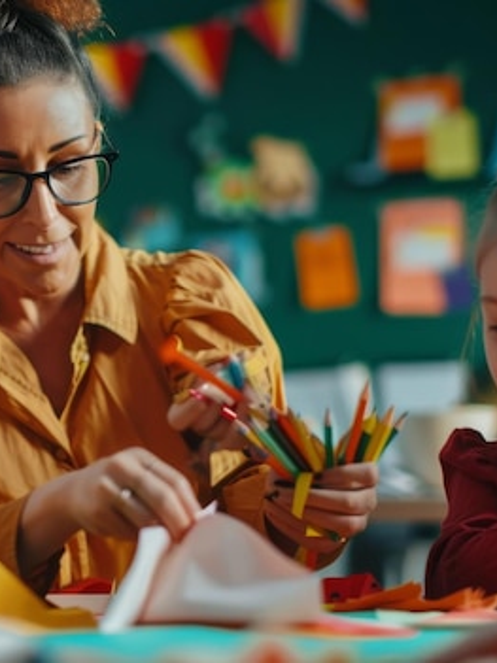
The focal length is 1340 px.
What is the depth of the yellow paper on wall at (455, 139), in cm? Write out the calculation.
Edges: (456, 108), (456, 180)
Real span: about 20.9 cm
Apparent span = 180 - 108 = 72 px
Distance from the camera = focal length * real span / apparent span = 1340 * 20.9 / 72 = 389.0 cm
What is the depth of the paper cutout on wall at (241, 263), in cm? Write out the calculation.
Edges: (193, 236), (266, 299)
Real span: about 29.8 cm
Apparent span = sqrt((266 - 193)^2 + (299 - 236)^2) = 96 px
Distance from the camera = focal length * real span / apparent span = 1340 * 29.8 / 96 = 416.0 cm
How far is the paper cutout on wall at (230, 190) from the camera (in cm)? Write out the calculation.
Edges: (194, 192), (256, 192)
Real span: about 19.5 cm
Apparent span = 256 - 194 = 62 px
Distance from the camera = focal length * real span / apparent span = 1340 * 19.5 / 62 = 421.5 cm
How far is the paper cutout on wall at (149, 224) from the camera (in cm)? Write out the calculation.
Edges: (122, 236), (183, 236)
Real span: about 19.4 cm
Apparent span = 183 - 122 = 61 px
Distance from the camera = focal length * real span / apparent span = 1340 * 19.4 / 61 = 426.2 cm
